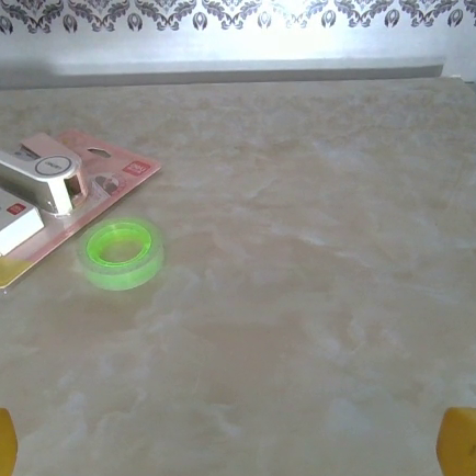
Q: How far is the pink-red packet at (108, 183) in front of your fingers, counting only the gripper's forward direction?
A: 0.214 m.
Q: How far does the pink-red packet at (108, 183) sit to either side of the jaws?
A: Left by 0.078 m.
